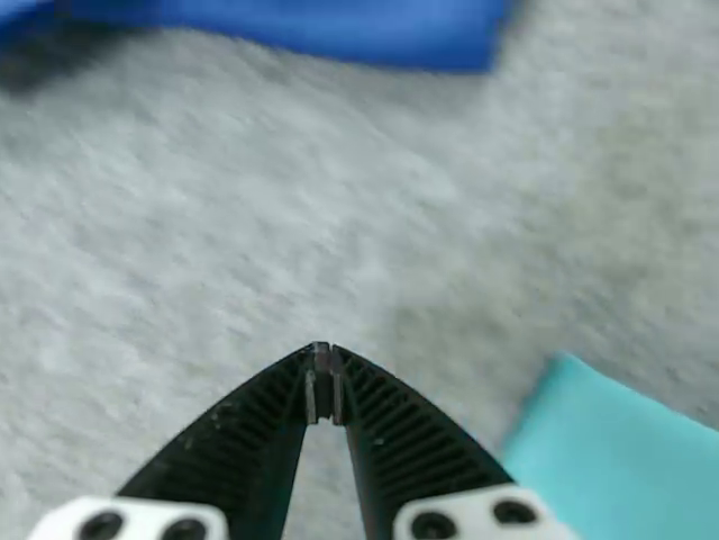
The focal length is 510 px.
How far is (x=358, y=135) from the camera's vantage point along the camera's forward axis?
0.15m

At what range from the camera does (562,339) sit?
15.8 cm

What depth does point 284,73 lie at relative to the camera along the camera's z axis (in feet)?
0.48

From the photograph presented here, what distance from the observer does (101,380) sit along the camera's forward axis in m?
0.16

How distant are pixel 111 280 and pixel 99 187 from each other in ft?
0.09

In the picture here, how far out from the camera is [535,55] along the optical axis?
0.15 m

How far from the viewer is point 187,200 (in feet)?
0.49

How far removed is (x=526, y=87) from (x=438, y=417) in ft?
0.33

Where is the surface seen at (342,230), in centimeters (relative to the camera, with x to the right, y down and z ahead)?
(-0.2, -1.0, 15.2)

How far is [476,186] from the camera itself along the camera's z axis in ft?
0.49

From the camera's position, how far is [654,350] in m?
0.16

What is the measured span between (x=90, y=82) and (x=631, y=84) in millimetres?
153

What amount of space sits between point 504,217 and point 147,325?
11.2 centimetres

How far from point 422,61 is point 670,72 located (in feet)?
0.24

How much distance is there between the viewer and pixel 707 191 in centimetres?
15.2

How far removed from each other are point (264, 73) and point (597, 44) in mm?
95

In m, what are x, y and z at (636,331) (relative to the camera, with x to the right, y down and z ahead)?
(0.089, 0.021, 0.159)

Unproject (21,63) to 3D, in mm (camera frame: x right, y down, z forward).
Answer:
(-90, -56, 142)
